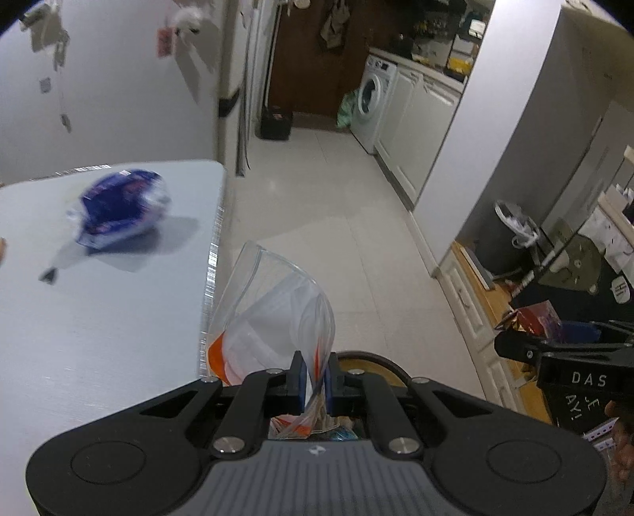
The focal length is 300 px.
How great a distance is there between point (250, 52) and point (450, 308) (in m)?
1.648

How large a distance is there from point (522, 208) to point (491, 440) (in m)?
1.440

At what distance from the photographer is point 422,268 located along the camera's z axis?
58.60 inches

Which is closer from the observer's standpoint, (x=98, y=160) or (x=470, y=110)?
(x=98, y=160)

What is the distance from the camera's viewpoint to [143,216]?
27.7 cm

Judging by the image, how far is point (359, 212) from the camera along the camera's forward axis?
1.696 meters

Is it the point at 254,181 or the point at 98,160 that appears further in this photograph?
the point at 254,181

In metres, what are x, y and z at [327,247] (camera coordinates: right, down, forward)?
(0.055, -0.213, 1.453)

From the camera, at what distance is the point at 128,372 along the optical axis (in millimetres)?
203

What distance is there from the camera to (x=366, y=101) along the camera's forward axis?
213.6 centimetres

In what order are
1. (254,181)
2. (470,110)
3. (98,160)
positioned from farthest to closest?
(254,181) > (470,110) > (98,160)

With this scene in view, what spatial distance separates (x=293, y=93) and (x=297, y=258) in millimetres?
2091

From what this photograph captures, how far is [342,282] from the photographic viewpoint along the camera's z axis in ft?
4.352

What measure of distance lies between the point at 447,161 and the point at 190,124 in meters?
1.179

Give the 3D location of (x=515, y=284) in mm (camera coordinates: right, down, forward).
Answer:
(895, -25, 1109)

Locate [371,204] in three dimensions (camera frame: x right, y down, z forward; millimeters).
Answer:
(349, -535, 1778)

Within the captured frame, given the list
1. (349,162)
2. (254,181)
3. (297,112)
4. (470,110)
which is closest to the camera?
(470,110)

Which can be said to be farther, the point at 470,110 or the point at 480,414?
the point at 470,110

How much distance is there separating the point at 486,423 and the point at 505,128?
1.262 metres

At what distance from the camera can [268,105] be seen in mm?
2467

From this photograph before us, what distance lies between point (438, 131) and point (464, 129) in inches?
10.01

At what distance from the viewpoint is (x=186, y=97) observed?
717 mm

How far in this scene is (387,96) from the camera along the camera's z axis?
1.819 metres
